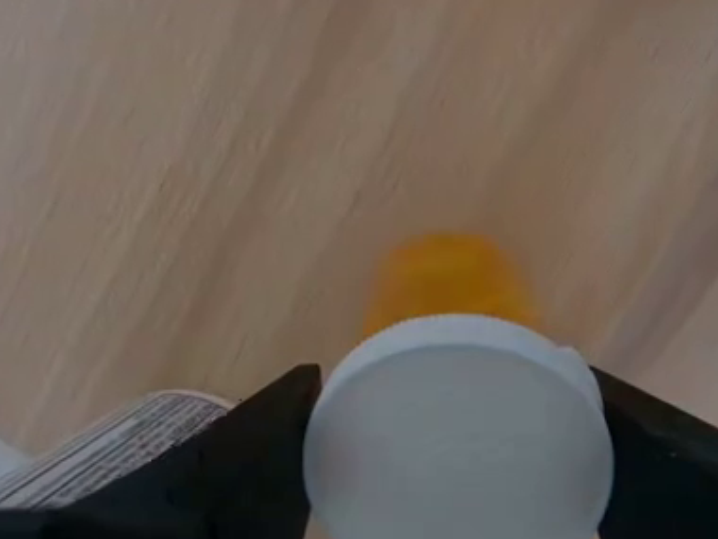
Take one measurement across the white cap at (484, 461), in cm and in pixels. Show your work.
True size: about 4.3 cm
Opposite edges: (305, 461), (611, 461)
Size in pixels = 611 - 305 = 306 px
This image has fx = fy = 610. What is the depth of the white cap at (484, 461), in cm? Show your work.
Distance from the camera = focal length * true size / size in pixels = 610 * 4.3 / 306 = 8.6 cm
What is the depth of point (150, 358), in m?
0.164
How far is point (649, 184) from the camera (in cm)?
14.5
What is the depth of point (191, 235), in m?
0.157
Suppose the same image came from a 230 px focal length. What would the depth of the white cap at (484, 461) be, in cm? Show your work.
Distance from the camera = focal length * true size / size in pixels = 230 * 4.3 / 306 = 3.2 cm
